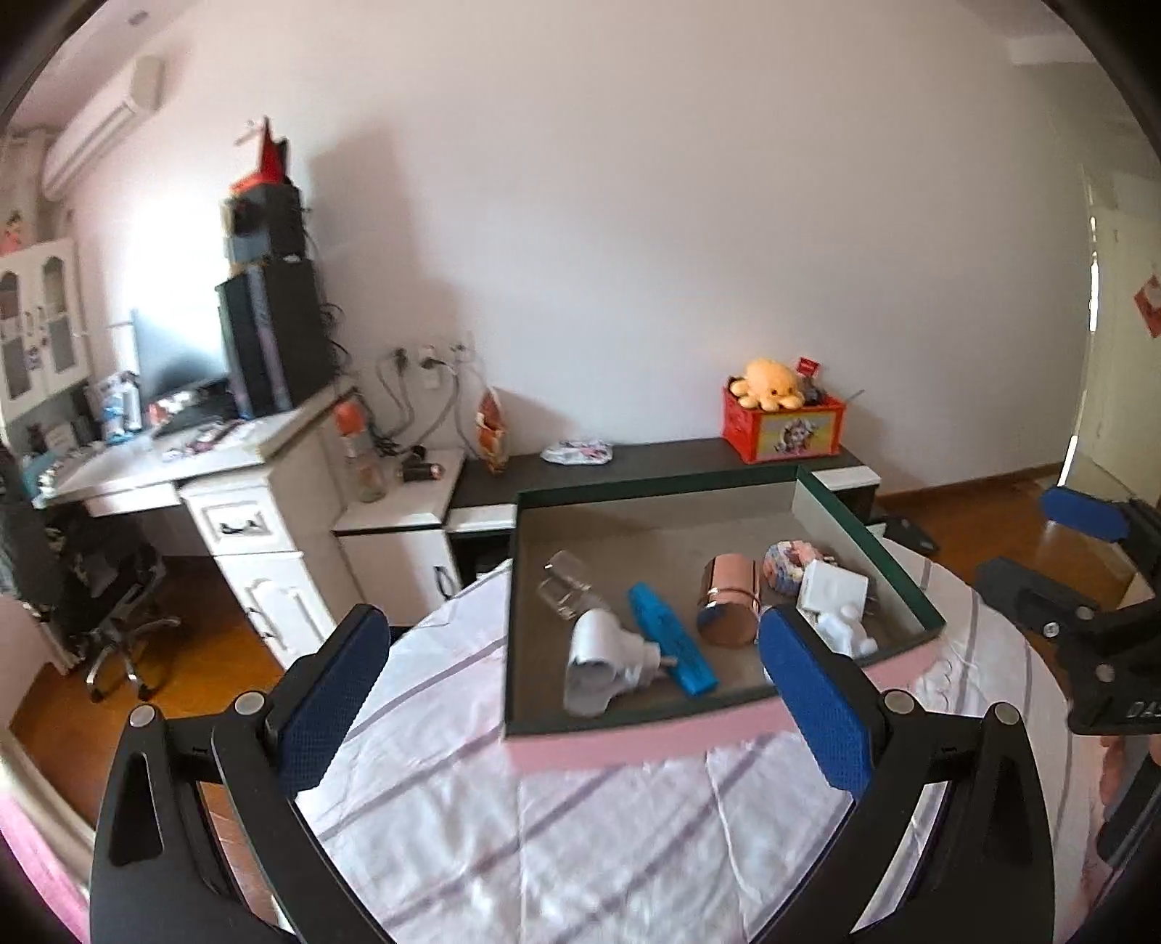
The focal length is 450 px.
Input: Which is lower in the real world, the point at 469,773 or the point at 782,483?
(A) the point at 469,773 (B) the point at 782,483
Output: (A)
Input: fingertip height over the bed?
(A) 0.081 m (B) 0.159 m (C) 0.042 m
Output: (B)
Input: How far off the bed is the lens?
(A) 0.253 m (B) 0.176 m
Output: (A)
